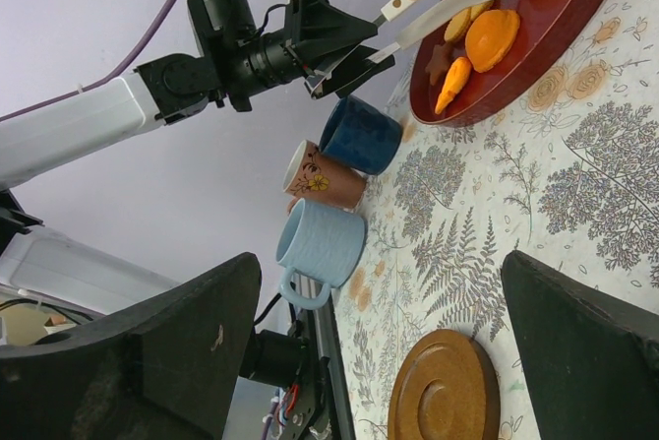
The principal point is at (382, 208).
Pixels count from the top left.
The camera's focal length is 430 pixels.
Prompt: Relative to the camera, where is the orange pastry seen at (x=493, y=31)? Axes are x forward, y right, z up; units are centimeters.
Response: (40.2, 10.5, 16.8)

